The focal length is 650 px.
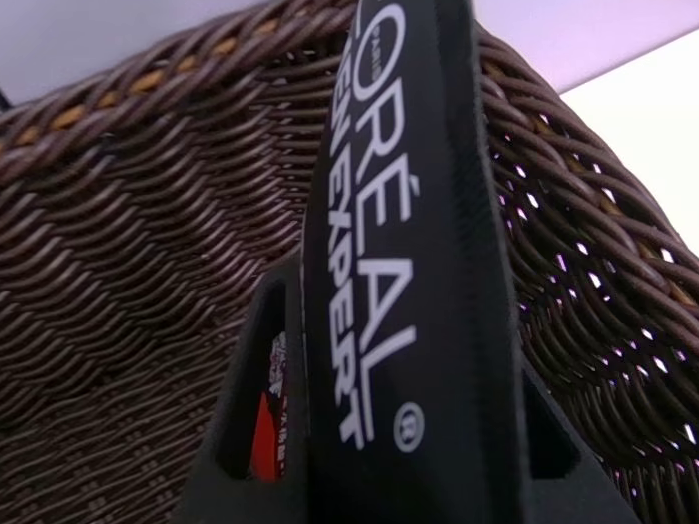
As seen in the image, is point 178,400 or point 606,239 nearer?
point 606,239

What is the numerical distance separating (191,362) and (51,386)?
4.8 cm

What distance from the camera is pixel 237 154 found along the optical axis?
0.183 meters

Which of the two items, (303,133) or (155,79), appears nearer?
(155,79)

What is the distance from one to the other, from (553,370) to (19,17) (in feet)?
0.531

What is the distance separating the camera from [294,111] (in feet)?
0.595

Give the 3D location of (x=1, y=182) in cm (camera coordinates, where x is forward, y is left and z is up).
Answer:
(14.8, 8.2, 1.9)

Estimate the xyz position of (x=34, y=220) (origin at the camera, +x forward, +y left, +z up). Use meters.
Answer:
(0.162, 0.081, 0.011)

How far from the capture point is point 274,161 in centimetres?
19.2

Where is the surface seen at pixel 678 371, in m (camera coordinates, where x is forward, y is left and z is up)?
(0.142, -0.071, -0.024)

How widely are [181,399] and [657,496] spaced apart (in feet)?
0.486

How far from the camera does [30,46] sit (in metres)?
0.148

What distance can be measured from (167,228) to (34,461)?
0.314 ft

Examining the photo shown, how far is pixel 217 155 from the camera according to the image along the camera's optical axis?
7.08 inches

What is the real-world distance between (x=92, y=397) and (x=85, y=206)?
3.31 inches

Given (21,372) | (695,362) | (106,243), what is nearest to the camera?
(695,362)

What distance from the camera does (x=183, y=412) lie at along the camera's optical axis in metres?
0.217

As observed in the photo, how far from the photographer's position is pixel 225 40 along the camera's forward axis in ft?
0.529

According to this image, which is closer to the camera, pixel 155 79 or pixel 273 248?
pixel 155 79

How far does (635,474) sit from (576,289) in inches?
2.01

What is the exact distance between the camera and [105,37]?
157 mm

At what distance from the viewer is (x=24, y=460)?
209mm

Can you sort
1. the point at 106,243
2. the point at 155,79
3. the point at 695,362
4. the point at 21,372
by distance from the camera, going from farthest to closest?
the point at 21,372 → the point at 106,243 → the point at 155,79 → the point at 695,362
